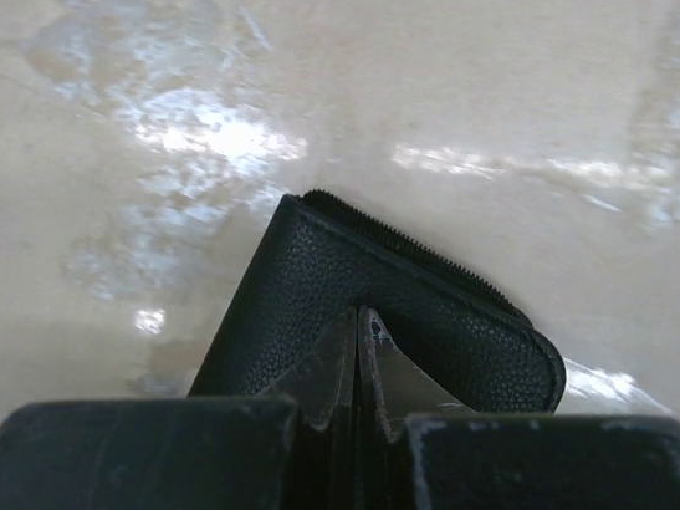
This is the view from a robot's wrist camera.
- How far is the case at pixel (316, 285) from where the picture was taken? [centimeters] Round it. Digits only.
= 16
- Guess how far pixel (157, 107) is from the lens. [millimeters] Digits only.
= 186
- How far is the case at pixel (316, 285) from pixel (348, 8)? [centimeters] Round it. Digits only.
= 10
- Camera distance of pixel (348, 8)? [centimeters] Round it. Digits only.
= 17
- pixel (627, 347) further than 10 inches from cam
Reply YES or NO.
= NO.
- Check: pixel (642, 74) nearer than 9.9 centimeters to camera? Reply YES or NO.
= NO.
